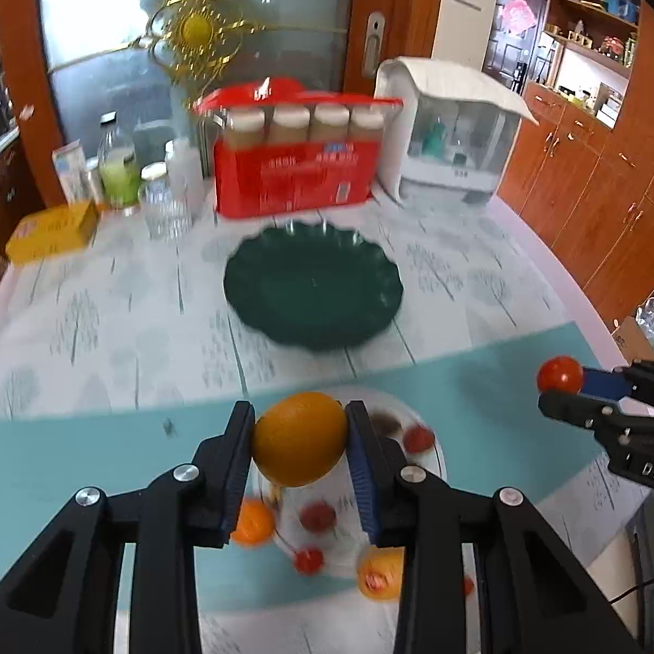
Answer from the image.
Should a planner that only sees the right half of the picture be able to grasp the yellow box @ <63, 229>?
no
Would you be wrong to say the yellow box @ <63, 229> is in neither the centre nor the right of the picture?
no
